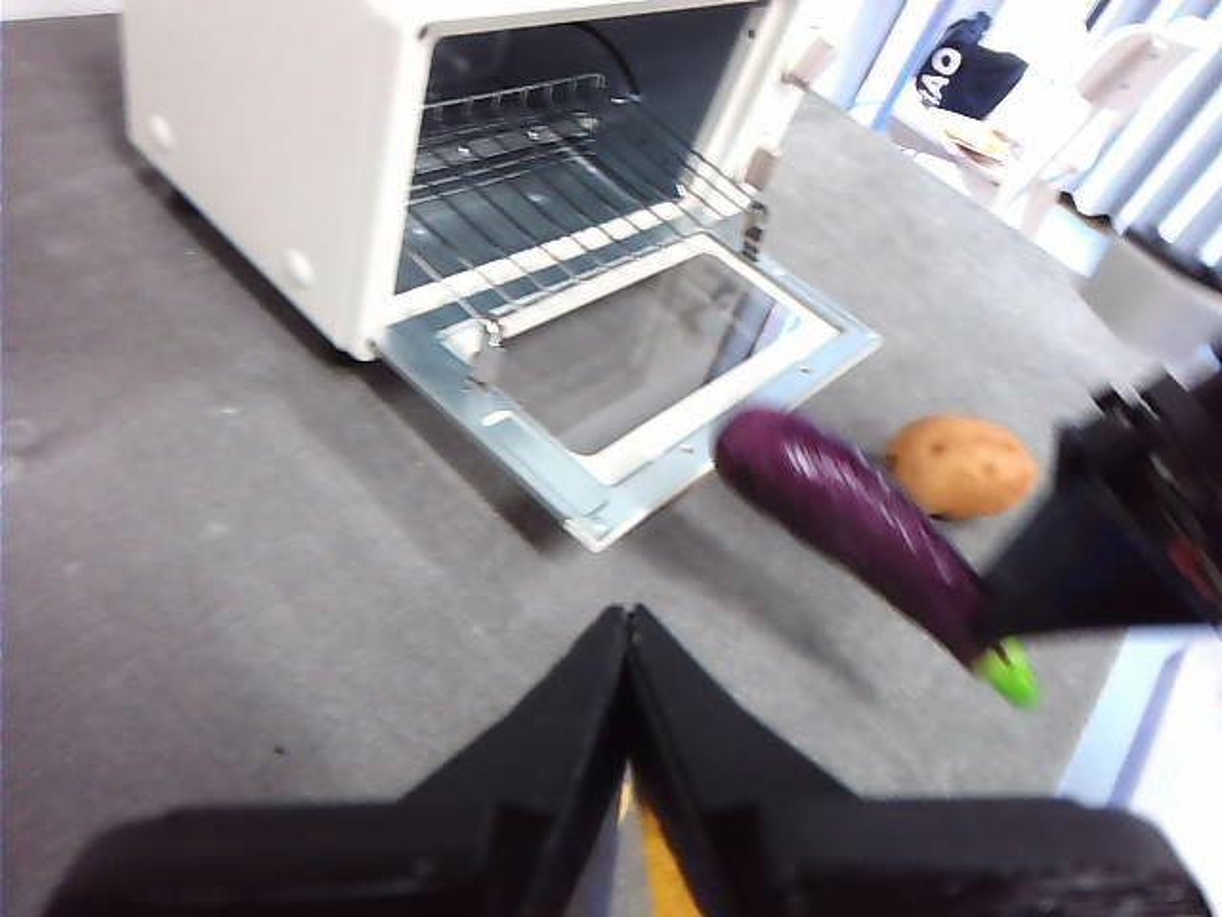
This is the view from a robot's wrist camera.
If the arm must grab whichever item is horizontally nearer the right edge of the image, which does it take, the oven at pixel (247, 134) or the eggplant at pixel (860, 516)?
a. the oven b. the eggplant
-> b.
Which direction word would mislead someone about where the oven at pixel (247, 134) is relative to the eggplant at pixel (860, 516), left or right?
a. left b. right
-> b.
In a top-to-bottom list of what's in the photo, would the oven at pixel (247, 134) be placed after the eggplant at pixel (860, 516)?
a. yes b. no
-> b.
